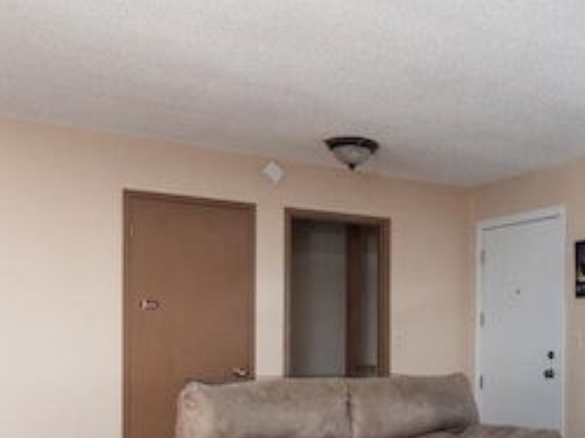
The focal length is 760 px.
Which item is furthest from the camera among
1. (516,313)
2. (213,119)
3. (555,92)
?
(516,313)

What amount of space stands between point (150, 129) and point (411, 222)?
220 cm

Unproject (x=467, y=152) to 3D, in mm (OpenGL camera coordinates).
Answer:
(1254, 478, -5428)

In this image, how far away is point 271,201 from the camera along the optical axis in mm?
5875

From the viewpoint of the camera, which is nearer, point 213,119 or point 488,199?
point 213,119

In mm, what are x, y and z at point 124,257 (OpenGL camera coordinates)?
(-1046, -276, -5350)

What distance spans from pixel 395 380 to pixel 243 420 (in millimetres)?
915

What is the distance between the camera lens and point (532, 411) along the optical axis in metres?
5.64

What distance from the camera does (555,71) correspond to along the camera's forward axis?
375 centimetres

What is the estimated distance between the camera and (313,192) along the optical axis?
19.8ft

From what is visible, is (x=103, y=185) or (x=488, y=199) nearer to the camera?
(x=103, y=185)

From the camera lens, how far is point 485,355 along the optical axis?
619 cm

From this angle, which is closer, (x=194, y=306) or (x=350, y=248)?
(x=194, y=306)

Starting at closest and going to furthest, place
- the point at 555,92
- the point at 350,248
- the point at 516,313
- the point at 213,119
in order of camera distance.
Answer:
the point at 555,92, the point at 213,119, the point at 516,313, the point at 350,248

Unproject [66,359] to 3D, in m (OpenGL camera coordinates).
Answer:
(-1.36, -0.90, -5.10)

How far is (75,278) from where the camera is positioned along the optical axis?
5212mm

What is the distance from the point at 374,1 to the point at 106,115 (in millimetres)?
2360

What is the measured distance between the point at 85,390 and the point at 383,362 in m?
2.27

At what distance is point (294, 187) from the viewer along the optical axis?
598cm

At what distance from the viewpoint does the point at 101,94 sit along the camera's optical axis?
461cm

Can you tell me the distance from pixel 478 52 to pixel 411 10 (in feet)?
1.77

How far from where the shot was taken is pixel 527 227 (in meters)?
5.91

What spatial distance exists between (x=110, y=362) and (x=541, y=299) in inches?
122
